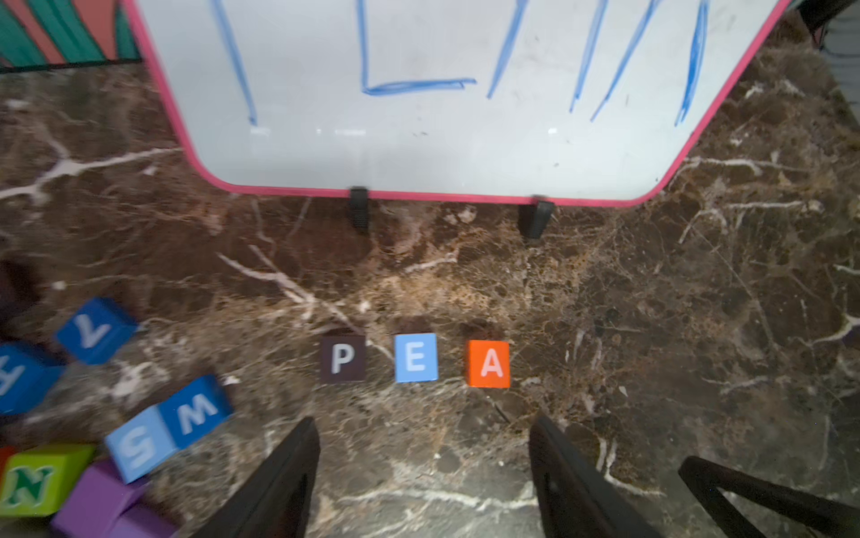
When the orange cube at (488,374) and the whiteboard at (401,97) are compared, the object farther from the robot's fingertips is the whiteboard.
In this shot, the vertical image direction of the whiteboard at (401,97) with respect to the blue block at (94,335) is up.
Since the blue block at (94,335) won't move, the whiteboard at (401,97) must go to the left in the image to meet it.
